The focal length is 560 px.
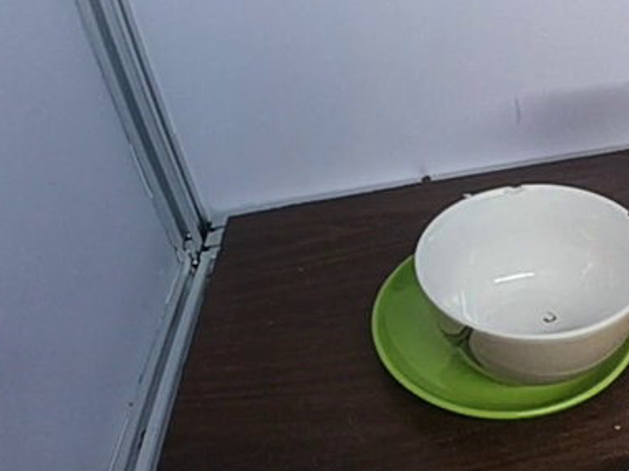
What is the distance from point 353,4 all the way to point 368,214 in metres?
0.17

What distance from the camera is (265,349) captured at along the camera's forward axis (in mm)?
340

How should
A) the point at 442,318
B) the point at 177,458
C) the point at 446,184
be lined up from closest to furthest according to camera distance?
the point at 442,318
the point at 177,458
the point at 446,184

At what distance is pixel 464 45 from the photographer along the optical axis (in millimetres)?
422

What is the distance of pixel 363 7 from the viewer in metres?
0.41

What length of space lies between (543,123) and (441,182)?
0.11 metres

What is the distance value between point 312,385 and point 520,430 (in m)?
0.12

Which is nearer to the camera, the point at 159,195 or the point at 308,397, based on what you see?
the point at 308,397

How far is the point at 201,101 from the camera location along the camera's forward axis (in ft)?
1.53

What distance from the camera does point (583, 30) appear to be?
15.82 inches

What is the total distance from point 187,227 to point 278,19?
20.6cm

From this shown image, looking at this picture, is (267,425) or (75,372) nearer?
(267,425)

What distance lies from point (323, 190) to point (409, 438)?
284mm

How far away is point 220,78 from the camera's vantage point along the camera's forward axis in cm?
45.2

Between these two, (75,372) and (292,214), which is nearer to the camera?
(75,372)

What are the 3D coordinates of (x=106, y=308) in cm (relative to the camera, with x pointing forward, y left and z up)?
(37.1, 14.6, -5.1)

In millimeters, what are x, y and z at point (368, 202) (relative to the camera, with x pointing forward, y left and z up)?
(456, -44, 27)

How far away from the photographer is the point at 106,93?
427 mm

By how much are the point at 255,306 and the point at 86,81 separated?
21.6 centimetres

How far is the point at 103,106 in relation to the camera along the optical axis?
41.6cm

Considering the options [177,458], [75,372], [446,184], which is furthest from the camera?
[446,184]

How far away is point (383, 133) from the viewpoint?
470 mm

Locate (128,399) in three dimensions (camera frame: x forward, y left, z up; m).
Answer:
(0.366, 0.131, -0.115)
